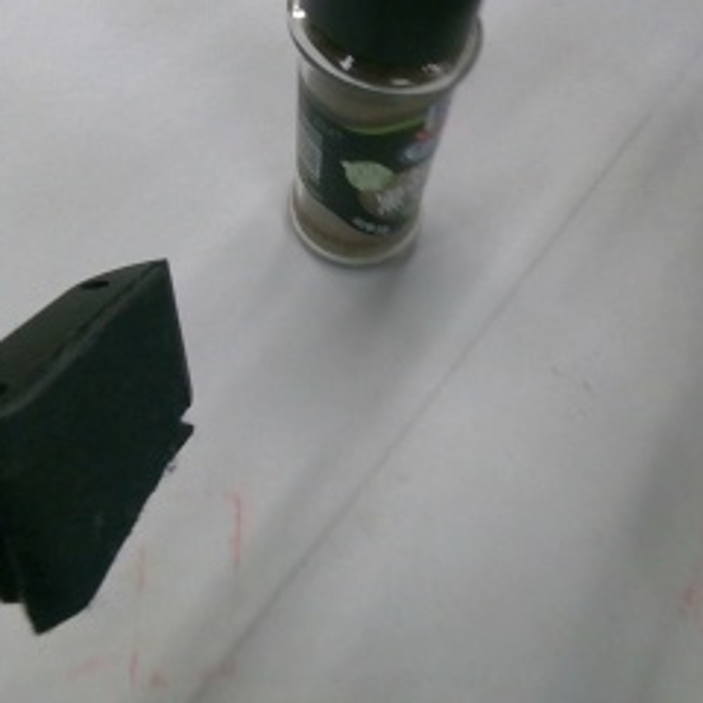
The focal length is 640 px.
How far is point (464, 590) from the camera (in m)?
0.167
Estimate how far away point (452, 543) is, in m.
0.172
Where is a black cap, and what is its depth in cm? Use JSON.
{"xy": [399, 33], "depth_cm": 12.1}
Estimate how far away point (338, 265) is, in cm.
19.8
